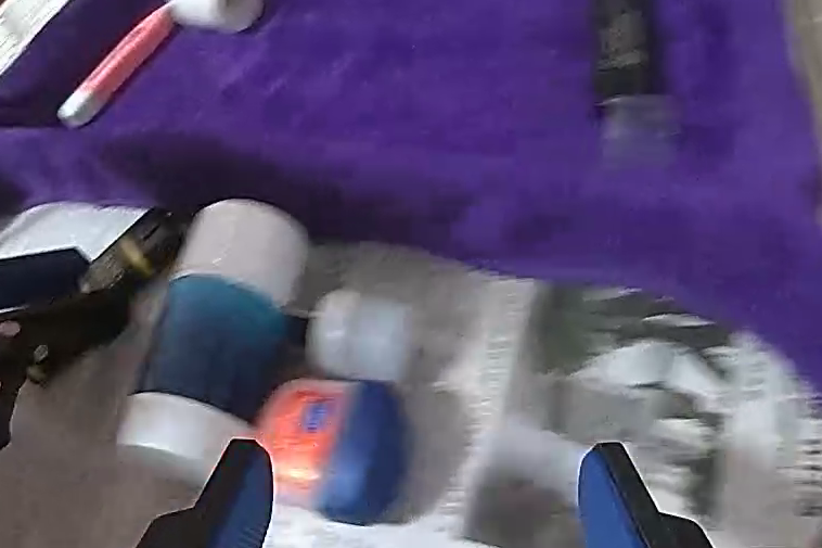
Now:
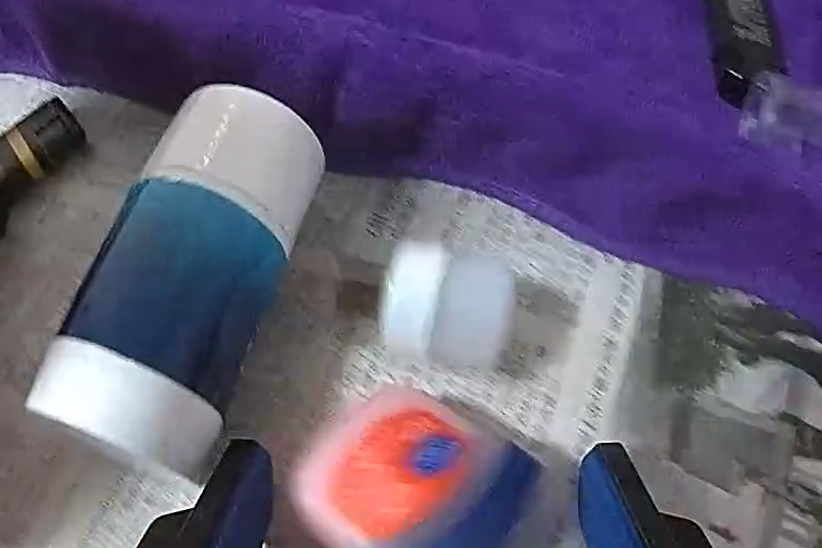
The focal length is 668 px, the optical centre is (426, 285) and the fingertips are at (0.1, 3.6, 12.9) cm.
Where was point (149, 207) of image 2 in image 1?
[185, 296]
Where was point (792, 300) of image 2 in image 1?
[655, 288]
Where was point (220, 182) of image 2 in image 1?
[230, 272]
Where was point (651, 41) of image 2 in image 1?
[536, 87]
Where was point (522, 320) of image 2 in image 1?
[423, 337]
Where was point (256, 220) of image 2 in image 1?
[256, 295]
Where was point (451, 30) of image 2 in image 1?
[367, 116]
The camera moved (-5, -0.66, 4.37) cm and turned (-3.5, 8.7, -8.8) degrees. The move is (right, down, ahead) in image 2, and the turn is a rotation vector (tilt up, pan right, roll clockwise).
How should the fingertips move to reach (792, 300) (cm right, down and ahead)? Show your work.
Same point in image 1: (655, 288)
Lens distortion: too large to triangulate
Depth by eye ≈ 13.5 cm
Right of the camera ≈ 8.3 cm
Down from the camera ≈ 0.3 cm
From the fingertips = (right, down, depth) − fingertips = (8.3, 0.3, 13.5) − (0.1, 3.6, 12.9) = (8.2, -3.3, 0.6) cm
Would the fingertips close on that exact spot? no
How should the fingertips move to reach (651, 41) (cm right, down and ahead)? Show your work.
Same point in image 1: (536, 87)
Lens distortion: too large to triangulate
Depth by eye ≈ 18.2 cm
Right of the camera ≈ 6.7 cm
Down from the camera ≈ -7.3 cm
From the fingertips = (right, down, depth) − fingertips = (6.7, -7.3, 18.2) − (0.1, 3.6, 12.9) = (6.6, -10.9, 5.3) cm
Would the fingertips close on that exact spot? no
